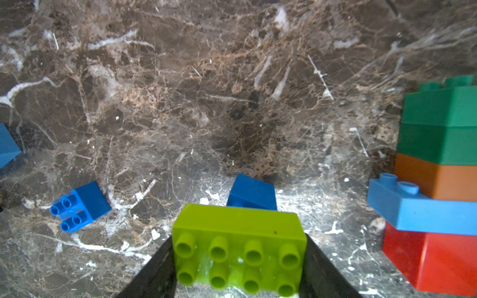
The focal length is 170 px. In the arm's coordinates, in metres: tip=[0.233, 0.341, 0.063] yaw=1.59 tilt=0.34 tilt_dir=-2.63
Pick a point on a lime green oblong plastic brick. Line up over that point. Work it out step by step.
Lime green oblong plastic brick: pixel (239, 232)
Where the gripper would land: (238, 243)
Error right in the image ≈ 0.002 m
Error up in the image ≈ 0.017 m
Image right, in the arm's axes = (cos(yaw), sin(yaw)) = (cos(1.59), sin(1.59)) = (-0.019, 1.000)
Image up, in the arm's axes = (-sin(yaw), cos(yaw)) = (-1.000, -0.019)
Move = error right · image right + error up · image up = 0.002 · (-0.019, 1.000) + 0.017 · (-1.000, -0.019) = (-0.017, 0.002) m
New position = tip + move = (0.233, 0.341) + (-0.017, 0.002) = (0.216, 0.343) m
Distance to move = √((-0.017)² + 0.002²) = 0.017 m
Lined up to begin with (within 0.02 m)? 0.017 < 0.02, so yes
